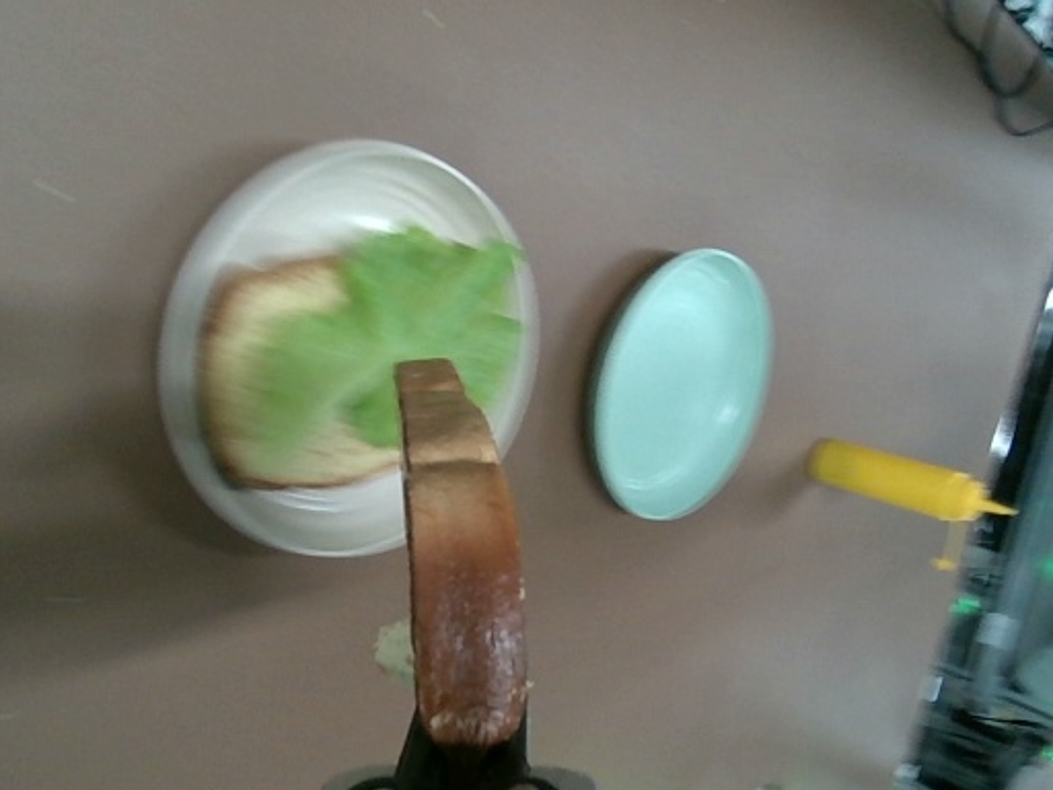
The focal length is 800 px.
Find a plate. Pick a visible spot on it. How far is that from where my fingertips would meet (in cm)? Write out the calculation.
Where the fingertips would meet: at (471, 734), depth ≈ 16.4 cm
Plate: at (685, 356), depth ≈ 60.4 cm
Forward = object depth - fingertip depth = 60.4 - 16.4 = 44.0 cm
Right of the fingertips ≈ 13.5 cm
Down from the fingertips ≈ -12.0 cm
Distance = sqrt(forward^2 + right^2 + down^2) = sqrt(44.0^2 + 13.5^2 + (-12.0)^2) = 47.6 cm
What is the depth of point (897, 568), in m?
1.126
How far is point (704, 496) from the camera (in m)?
0.631
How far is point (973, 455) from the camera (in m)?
1.242
